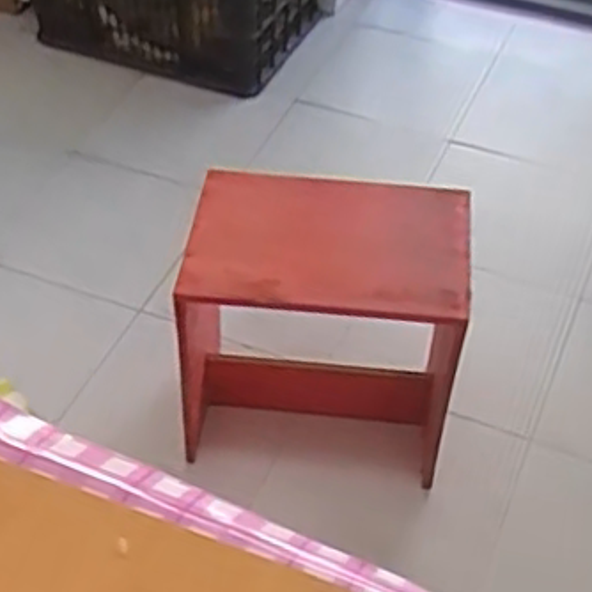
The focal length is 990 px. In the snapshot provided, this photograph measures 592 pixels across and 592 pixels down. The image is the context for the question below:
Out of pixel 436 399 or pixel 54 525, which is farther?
pixel 436 399

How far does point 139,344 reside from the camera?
1430 millimetres

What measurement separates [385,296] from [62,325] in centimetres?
57.2

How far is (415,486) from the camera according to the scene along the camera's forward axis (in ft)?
4.33

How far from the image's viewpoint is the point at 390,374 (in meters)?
1.30

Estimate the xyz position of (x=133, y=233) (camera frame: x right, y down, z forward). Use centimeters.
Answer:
(-24.9, -9.5, 152.7)

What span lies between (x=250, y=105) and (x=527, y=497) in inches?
36.19

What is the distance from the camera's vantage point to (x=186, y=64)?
1.86 m

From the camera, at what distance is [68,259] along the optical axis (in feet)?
4.95

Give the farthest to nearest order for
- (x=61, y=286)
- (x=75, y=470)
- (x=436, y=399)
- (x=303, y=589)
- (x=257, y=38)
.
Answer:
(x=257, y=38), (x=61, y=286), (x=436, y=399), (x=75, y=470), (x=303, y=589)

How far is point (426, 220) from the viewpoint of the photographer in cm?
118.9

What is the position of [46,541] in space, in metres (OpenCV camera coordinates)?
(-0.154, 0.152, 0.597)

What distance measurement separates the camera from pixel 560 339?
161.5 cm

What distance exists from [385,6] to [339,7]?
5.05 inches

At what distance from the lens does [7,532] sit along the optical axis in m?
0.60

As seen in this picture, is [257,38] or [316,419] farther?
[257,38]

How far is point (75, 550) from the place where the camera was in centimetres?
59.1

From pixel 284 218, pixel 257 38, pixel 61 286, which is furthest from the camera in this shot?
pixel 257 38

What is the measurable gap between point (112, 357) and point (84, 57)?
77.4cm

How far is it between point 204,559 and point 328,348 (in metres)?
0.76

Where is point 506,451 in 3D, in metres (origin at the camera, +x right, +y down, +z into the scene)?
(0.284, 0.211, 1.338)

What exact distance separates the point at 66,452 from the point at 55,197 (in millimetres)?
1018

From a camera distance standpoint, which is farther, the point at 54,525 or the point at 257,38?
the point at 257,38
